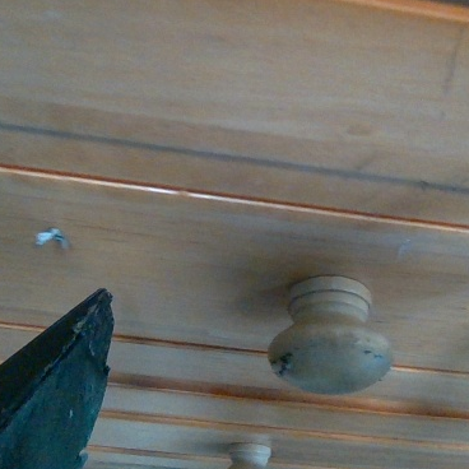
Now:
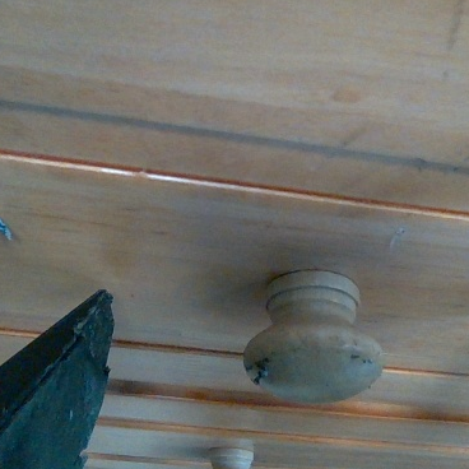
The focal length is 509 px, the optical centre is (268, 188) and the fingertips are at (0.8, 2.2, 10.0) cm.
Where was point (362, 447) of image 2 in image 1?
[374, 444]
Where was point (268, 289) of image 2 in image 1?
[290, 293]
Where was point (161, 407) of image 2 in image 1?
[186, 402]
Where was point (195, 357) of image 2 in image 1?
[221, 355]
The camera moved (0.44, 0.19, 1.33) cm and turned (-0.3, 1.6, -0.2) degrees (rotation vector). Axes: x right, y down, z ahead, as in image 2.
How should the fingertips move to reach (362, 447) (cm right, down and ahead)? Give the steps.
Same point in image 1: (374, 444)
Lens distortion: small
Corrected for the turn = (374, 444) rotated by (0.3, -1.6, 0.2) degrees = (358, 440)
Parallax in y = 440 − 447 = -7 px, too small to triangulate
Estimated depth ≈ 20.5 cm
Right of the camera ≈ 3.8 cm
Down from the camera ≈ 10.6 cm
Offset = (right, down, depth) − fingertips = (3.8, 10.6, 20.5) − (0.8, 2.2, 10.0) = (3.0, 8.4, 10.5) cm
If I closed now, would that point be between the fingertips? no
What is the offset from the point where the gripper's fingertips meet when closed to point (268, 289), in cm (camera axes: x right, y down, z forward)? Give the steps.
Same point in image 1: (290, 293)
Lens distortion: small
Corrected for the turn = (290, 293) rotated by (0.3, -1.6, 0.2) degrees = (275, 290)
Parallax in x = 275 − 268 = 7 px, too small to triangulate
Estimated depth ≈ 9.8 cm
Right of the camera = (x − centre x) × depth ÷ focal length = (268 − 268) × 9.8 ÷ 509 = 0.0 cm
Down from the camera = (y − centre y) × depth ÷ focal length = (289 − 188) × 9.8 ÷ 509 = 1.9 cm
Offset = (right, down, depth) − fingertips = (0.0, 1.9, 9.8) − (0.8, 2.2, 10.0) = (-0.8, -0.3, -0.2) cm
If I closed now, would that point be between the fingertips? yes
